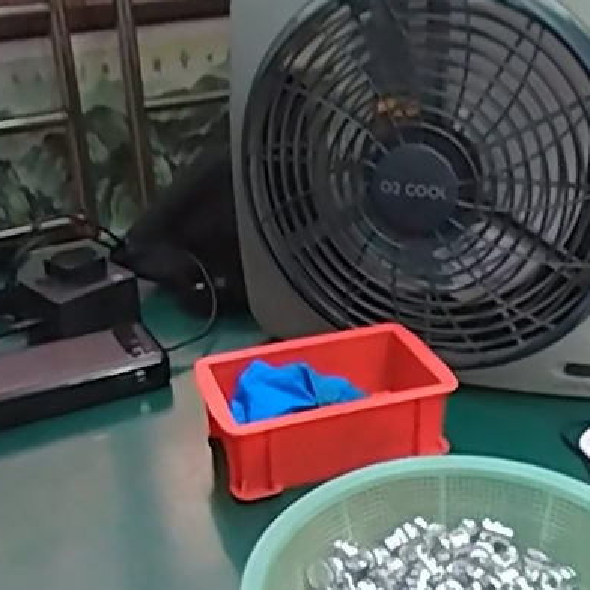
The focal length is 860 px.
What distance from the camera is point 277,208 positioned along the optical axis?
626mm

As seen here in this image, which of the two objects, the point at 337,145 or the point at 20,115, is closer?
the point at 337,145

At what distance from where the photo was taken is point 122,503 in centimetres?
68.1

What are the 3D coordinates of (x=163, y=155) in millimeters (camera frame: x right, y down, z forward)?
(-297, -314, 1961)

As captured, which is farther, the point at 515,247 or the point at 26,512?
the point at 26,512

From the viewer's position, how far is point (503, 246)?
1.869 ft

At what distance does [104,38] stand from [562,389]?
4.956 ft

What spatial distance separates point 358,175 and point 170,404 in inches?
8.78

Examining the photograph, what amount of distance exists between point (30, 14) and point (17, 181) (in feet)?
1.253

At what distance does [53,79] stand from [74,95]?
112 mm

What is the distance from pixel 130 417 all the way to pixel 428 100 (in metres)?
0.312

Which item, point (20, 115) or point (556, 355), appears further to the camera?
point (20, 115)

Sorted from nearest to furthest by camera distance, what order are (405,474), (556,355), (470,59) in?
(405,474)
(470,59)
(556,355)

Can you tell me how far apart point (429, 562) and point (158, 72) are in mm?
1560

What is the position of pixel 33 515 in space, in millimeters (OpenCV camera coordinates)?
(-196, 165, 647)

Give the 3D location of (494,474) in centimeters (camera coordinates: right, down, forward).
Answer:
(10.2, 9.2, 43.8)

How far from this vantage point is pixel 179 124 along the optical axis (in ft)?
6.405

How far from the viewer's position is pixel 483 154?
551 mm

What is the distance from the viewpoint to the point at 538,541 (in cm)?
42.7

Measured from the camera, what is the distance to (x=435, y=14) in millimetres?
558

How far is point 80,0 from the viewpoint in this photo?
5.560 feet

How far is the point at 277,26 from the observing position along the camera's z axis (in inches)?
22.88

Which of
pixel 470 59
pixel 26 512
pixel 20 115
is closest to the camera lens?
pixel 470 59
